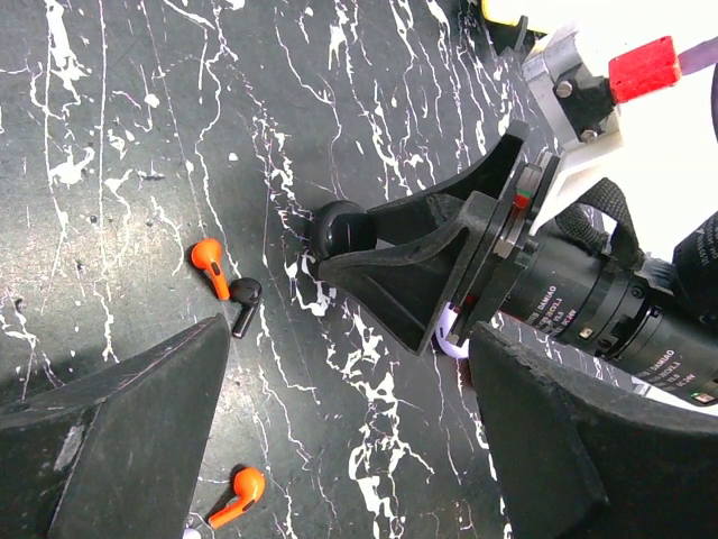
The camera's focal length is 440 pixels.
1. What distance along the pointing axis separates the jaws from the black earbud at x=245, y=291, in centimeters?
About 6.3 cm, forward only.
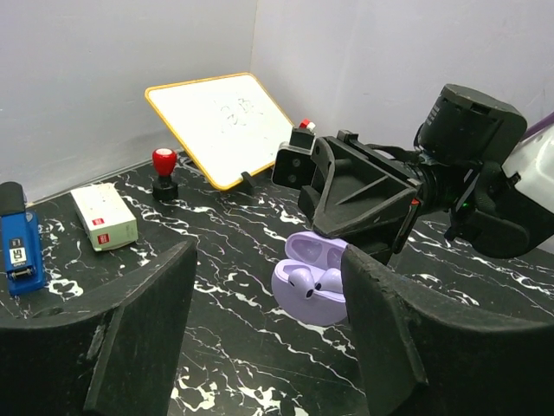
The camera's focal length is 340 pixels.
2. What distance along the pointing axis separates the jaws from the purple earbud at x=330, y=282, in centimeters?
About 0.9 cm, forward only.
